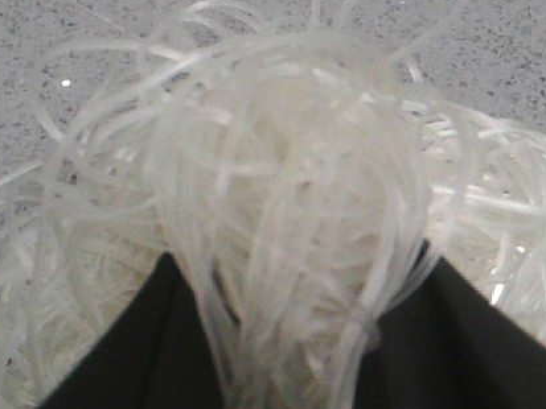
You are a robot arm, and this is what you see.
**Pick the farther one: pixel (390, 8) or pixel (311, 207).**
Pixel (390, 8).

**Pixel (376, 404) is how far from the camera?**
0.084 m.

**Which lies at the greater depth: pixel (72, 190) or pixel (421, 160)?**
Pixel (72, 190).

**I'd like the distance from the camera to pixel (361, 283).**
0.097 m.

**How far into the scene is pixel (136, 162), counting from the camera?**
0.137 m.

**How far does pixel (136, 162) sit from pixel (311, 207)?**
0.050 m.

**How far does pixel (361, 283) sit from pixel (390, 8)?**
0.202 m.

